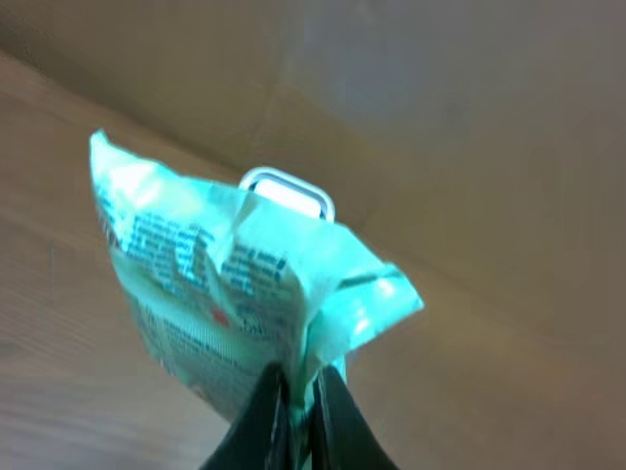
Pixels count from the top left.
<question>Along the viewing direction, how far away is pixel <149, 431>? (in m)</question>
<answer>0.318 m</answer>
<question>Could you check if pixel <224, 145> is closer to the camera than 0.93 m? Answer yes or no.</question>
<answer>Yes</answer>
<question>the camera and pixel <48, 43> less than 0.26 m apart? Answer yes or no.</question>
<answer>No</answer>
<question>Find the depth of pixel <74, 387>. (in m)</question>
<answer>0.319 m</answer>
